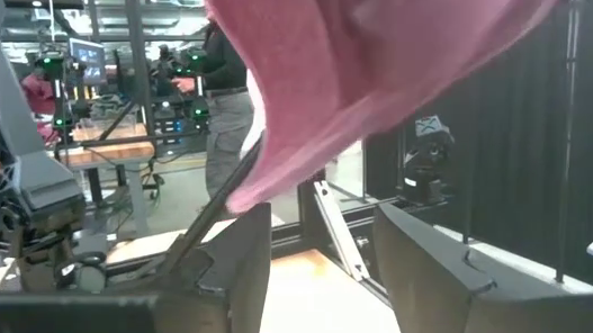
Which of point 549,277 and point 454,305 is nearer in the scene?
point 454,305

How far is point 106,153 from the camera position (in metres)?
1.536

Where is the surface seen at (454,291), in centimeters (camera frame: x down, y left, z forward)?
(2.2, -2.8, 6.5)

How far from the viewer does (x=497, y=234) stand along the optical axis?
6.924ft

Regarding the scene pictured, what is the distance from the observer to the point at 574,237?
173.1 centimetres

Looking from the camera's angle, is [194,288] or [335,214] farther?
[335,214]

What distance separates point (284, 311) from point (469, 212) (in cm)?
212.3

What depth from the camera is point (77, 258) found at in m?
0.453

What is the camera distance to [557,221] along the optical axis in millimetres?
1778

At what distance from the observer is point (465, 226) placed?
90.61 inches

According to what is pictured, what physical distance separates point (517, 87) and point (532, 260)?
0.920m

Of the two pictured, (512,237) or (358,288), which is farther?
(512,237)

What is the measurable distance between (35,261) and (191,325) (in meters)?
0.481

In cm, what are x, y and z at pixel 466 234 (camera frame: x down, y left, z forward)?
(42.4, -106.0, 228.8)

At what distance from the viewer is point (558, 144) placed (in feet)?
5.566

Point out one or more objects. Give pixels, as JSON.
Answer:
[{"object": "hat", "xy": [380, 53]}]

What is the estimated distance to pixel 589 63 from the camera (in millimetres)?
1534

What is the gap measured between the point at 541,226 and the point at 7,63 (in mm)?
2184
